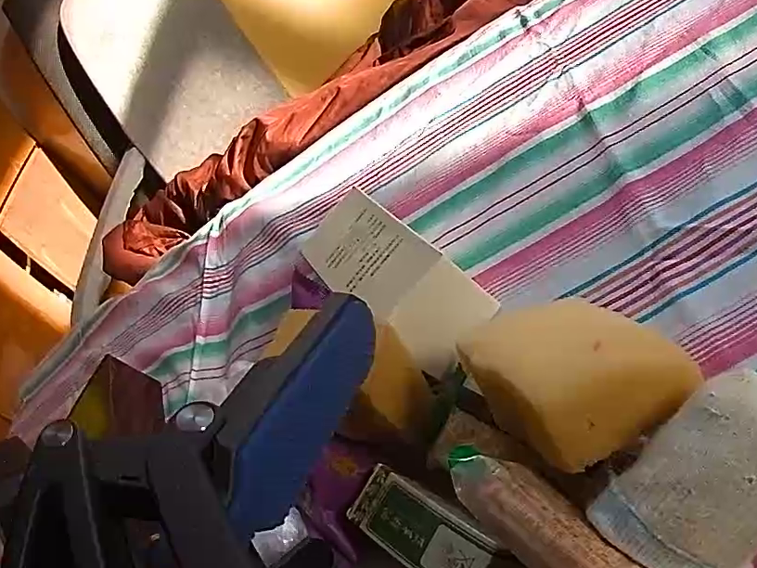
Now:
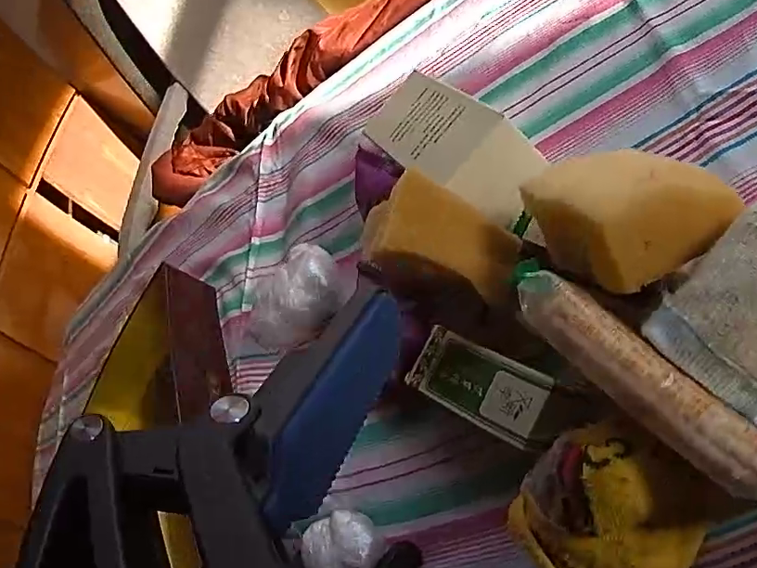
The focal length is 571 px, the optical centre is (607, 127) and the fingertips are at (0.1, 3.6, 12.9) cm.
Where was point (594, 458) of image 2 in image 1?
out of view
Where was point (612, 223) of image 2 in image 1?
[551, 407]
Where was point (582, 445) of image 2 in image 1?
out of view
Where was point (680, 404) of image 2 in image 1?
out of view
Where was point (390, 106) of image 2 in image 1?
[331, 219]
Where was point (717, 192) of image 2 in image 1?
[669, 361]
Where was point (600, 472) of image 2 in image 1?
out of view
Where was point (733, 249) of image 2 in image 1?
[685, 436]
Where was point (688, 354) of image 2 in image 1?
[636, 542]
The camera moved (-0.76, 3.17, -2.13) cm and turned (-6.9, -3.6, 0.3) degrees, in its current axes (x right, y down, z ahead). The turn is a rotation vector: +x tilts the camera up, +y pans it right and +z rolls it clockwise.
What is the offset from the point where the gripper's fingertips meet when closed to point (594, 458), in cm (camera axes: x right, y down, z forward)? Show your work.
In image 1: out of view, so can't triangulate
Estimated depth: about 14.6 cm
Right of the camera: about -0.4 cm
Down from the camera: about 9.6 cm
From the fingertips = (right, down, depth) - fingertips = (-0.4, 9.6, 14.6) - (0.1, 3.6, 12.9) = (-0.5, 6.0, 1.7) cm
If I closed now, would that point be between the fingertips? no
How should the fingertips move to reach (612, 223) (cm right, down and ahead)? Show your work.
In image 1: (551, 407)
Lens distortion: too large to triangulate
Estimated depth: about 18.1 cm
Right of the camera = (x - centre x) * depth / focal length = (612 - 607) * 18.1 / 571 = 0.2 cm
Down from the camera = (y - centre y) * depth / focal length = (223 - 127) * 18.1 / 571 = 3.0 cm
From the fingertips = (right, down, depth) - fingertips = (0.2, 3.0, 18.1) - (0.1, 3.6, 12.9) = (0.1, -0.6, 5.2) cm
If I closed now, would that point be between the fingertips? no
